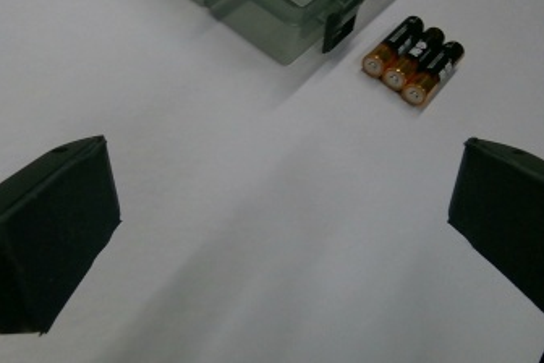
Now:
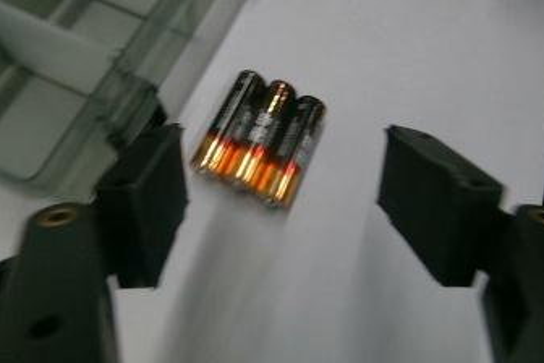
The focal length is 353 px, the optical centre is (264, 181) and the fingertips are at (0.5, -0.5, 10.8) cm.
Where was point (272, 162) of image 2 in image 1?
[423, 71]
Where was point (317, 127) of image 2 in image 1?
[456, 61]
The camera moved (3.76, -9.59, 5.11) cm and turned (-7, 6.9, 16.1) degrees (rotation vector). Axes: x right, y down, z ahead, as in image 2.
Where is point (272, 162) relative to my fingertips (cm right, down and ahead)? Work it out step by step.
Same point in image 1: (423, 71)
Lens distortion: small
Corrected for the turn = (423, 71) rotated by (7, -6.9, -16.1) degrees = (339, -8)
Parallax in y = -8 - 162 = -170 px
Pixels from centre = -8 - 181 = -189 px
Depth = (focal length * move down - pixels from centre * move ahead) / parallax = (353 * (-9.59) - (-189) * 5.11) / (-170) = (-3385.27 - (-965.79)) / (-170) = -2419.48 / (-170) = 14.2 cm
Right of the camera = (x - centre x) * depth / focal length = (272 - 264) * 14.2 / 353 = 0.3 cm
Down from the camera = (y - centre y) * depth / focal length = (162 - 181) * 14.2 / 353 = -0.8 cm
From the fingertips = (right, down, depth) - fingertips = (0.3, -0.8, 14.2) - (0.5, -0.5, 10.8) = (-0.2, -0.3, 3.4) cm
Would the fingertips close on that exact spot? no
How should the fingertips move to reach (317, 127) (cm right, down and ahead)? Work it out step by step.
Same point in image 1: (456, 61)
Lens distortion: small
Corrected for the turn = (456, 61) rotated by (7, -6.9, -16.1) degrees = (368, -25)
Parallax in y = -25 - 127 = -152 px
Pixels from centre = -25 - 181 = -206 px
Depth = (focal length * move down - pixels from centre * move ahead) / parallax = (353 * (-9.59) - (-206) * 5.11) / (-152) = (-3385.27 - (-1052.66)) / (-152) = -2332.61 / (-152) = 15.3 cm
Right of the camera = (x - centre x) * depth / focal length = (317 - 264) * 15.3 / 353 = 2.3 cm
Down from the camera = (y - centre y) * depth / focal length = (127 - 181) * 15.3 / 353 = -2.3 cm
From the fingertips = (right, down, depth) - fingertips = (2.3, -2.3, 15.3) - (0.5, -0.5, 10.8) = (1.8, -1.8, 4.5) cm
Would the fingertips close on that exact spot? no
